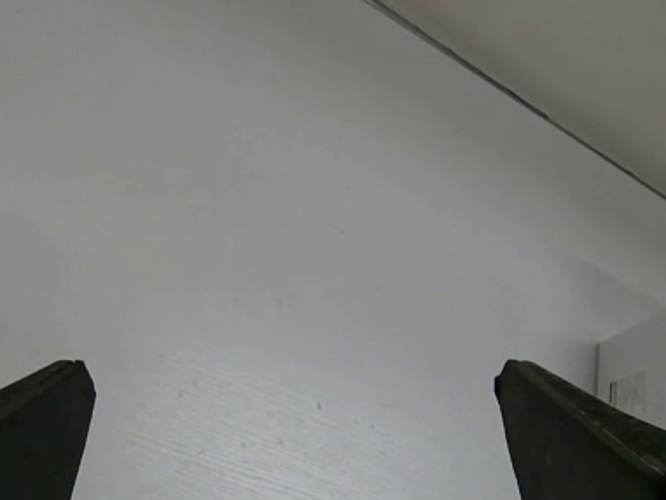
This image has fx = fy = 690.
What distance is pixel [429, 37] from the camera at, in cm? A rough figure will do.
74 cm.
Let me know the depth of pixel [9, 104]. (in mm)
Depth: 454 mm.
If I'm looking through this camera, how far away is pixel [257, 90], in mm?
Approximately 572 mm.
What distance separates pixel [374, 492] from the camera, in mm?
Its depth is about 456 mm.
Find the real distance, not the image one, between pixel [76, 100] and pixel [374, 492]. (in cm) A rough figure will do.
Straight line: 34 cm.
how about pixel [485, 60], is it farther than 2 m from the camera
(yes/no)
no
